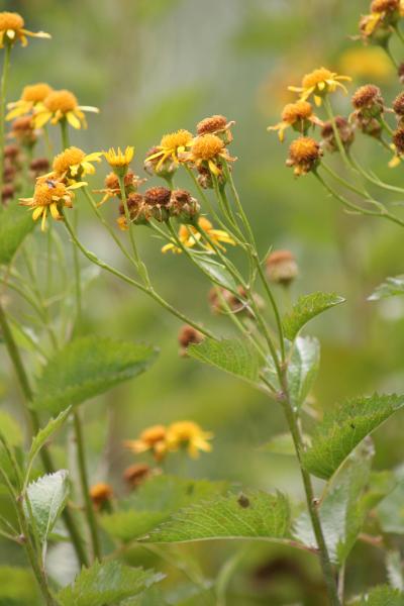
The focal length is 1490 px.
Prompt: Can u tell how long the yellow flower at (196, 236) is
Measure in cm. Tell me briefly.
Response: Somewhere around 2.4 cm.

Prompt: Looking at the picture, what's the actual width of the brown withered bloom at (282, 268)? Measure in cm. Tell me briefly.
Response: My estimate is 1.2 cm.

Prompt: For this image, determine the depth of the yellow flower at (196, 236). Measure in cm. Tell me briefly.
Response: Maybe 53.6 cm.

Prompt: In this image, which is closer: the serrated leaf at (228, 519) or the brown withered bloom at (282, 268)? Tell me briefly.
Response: The serrated leaf, it seems.

